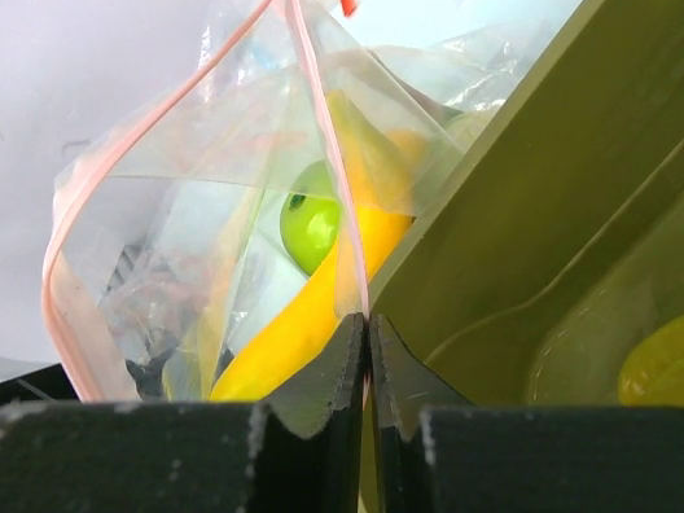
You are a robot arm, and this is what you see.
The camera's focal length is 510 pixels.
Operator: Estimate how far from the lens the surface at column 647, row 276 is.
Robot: Roughly 10.7 inches.
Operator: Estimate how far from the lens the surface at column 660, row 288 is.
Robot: Roughly 10.4 inches.
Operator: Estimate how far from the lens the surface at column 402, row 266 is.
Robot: Roughly 8.9 inches.
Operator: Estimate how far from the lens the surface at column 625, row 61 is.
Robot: Roughly 8.6 inches.
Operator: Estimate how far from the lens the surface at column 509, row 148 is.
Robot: Roughly 8.7 inches.
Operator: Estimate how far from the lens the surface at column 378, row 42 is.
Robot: Roughly 17.6 inches.
